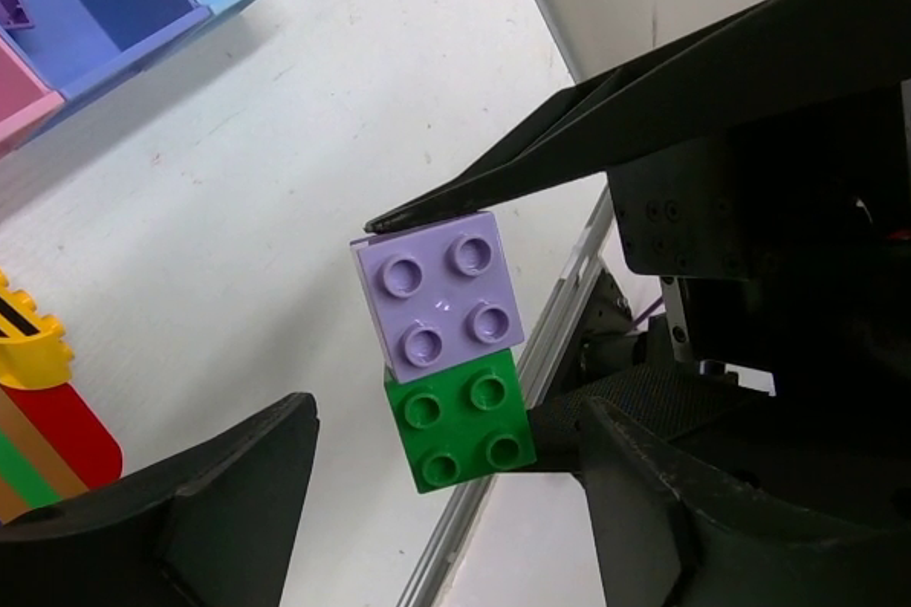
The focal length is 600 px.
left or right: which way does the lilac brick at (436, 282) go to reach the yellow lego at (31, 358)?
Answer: Left
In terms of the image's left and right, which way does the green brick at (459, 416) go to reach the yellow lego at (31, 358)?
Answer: Left
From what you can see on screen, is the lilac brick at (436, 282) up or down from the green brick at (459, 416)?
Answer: Up
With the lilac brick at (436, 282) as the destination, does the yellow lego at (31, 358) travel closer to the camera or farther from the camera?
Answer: Closer
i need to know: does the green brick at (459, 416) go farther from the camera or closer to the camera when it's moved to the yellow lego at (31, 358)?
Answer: Farther
